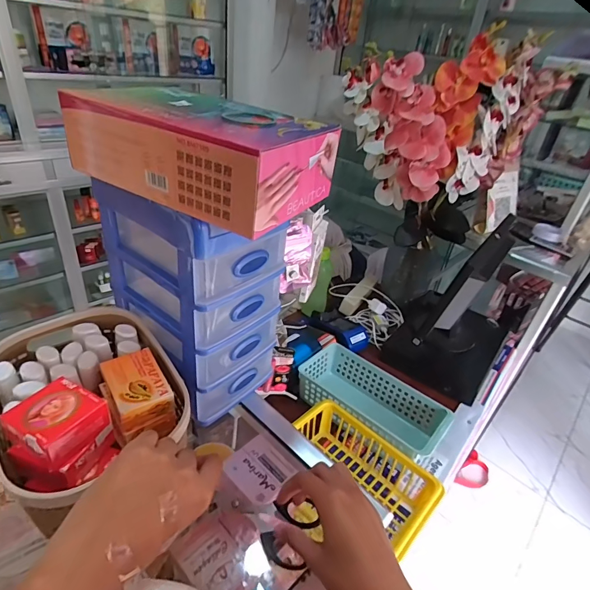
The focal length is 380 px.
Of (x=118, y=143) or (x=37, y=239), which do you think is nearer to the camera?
(x=118, y=143)

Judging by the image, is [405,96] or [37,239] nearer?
[405,96]

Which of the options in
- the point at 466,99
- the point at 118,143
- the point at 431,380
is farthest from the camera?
the point at 431,380

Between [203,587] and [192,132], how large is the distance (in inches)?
20.79

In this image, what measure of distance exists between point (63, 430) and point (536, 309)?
110.8 cm

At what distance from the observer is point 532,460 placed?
1.609 metres

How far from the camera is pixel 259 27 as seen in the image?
1944 millimetres

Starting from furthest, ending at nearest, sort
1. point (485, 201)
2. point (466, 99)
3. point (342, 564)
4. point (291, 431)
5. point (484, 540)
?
point (484, 540)
point (485, 201)
point (466, 99)
point (291, 431)
point (342, 564)

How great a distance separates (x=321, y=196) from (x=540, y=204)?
1.109 m

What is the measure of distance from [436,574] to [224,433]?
3.687ft

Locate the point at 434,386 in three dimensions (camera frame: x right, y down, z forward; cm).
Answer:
(32.3, 21.0, 88.6)

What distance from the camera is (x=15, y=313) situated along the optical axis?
72.53 inches

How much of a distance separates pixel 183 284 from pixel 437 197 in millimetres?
784

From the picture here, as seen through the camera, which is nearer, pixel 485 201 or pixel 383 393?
pixel 383 393

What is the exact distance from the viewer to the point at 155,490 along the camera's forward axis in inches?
10.18

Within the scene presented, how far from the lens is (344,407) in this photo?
748 millimetres

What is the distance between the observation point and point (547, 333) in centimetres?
217.5

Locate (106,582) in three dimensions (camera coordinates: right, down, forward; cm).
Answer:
(-11.1, 16.9, 22.5)

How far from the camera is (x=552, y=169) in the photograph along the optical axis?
109.9 centimetres

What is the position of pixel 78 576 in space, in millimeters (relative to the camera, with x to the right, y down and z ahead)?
(-124, 161, 220)

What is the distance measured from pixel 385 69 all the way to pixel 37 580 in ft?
3.003

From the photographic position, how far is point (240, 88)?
198.4cm

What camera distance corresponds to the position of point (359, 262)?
6.603ft
